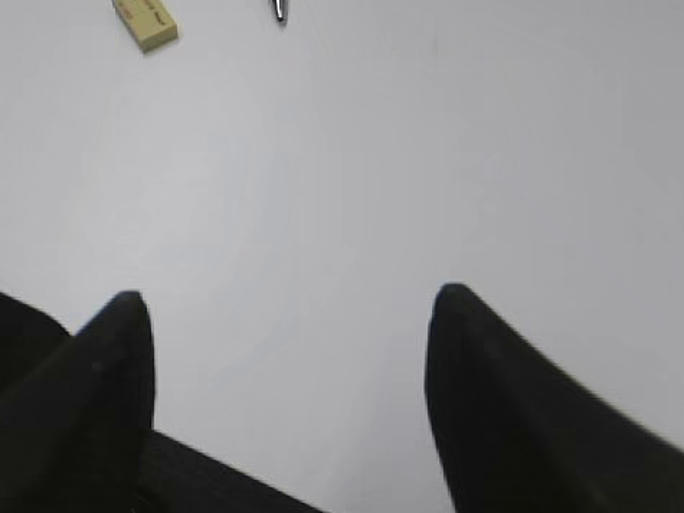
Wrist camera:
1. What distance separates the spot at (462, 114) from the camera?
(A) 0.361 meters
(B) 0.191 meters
A
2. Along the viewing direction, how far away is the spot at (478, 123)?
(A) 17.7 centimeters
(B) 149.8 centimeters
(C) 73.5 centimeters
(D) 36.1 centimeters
D
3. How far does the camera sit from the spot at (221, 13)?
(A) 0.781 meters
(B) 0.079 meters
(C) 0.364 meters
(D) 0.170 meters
C
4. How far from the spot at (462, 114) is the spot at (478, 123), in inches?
0.4 inches
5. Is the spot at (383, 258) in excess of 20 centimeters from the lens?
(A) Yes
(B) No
A
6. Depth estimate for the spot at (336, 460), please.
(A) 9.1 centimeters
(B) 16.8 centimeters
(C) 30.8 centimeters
C
